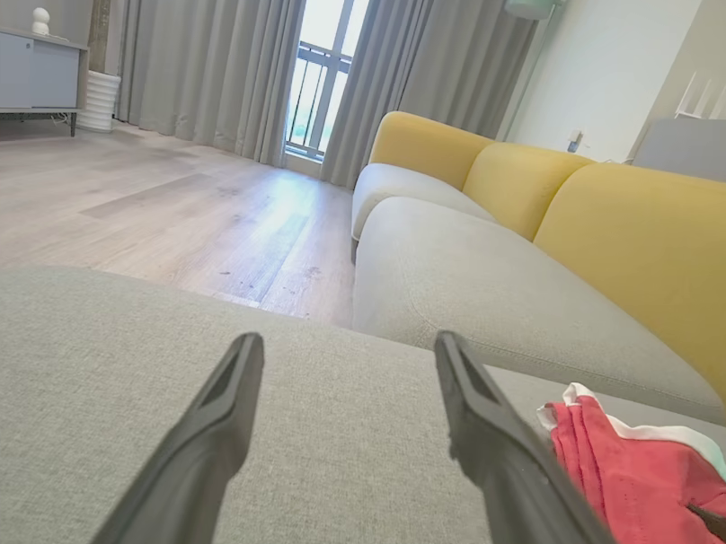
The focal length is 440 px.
Q1. At what distance from the camera does the spot at pixel <261, 100> appear?
A1. About 3.5 metres.

Q2. Checking: how far is the spot at pixel <268, 140> from my camera right now?
A2. About 3.6 metres.

Q3. Which sits in front relative to the camera, the spot at pixel <396, 109> or the spot at pixel <296, 215>?
A3. The spot at pixel <296, 215>.

Q4. What's the depth to the spot at pixel <233, 162>?
A4. About 3.2 metres.

Q5. Find the distance between the spot at pixel <261, 100> and the spot at pixel <296, 215>.
A5. About 1.6 metres.

Q6. How far does the spot at pixel <48, 59> lie from the point of view of this shot?
A6. About 2.1 metres.

Q7. Based on this photo, what's the distance between the spot at pixel <396, 109> and the spot at pixel <233, 162>?
A7. About 1.3 metres.

Q8. Based on this photo, what's the distance between the spot at pixel <268, 140> and the spot at pixel <48, 59>?
A8. About 1.6 metres.

